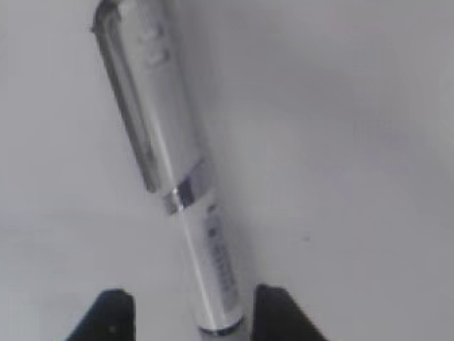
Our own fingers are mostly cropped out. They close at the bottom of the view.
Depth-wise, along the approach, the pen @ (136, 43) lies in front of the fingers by 3cm.
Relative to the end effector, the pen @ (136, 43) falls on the left.
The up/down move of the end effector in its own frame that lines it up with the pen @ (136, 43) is 5cm up.
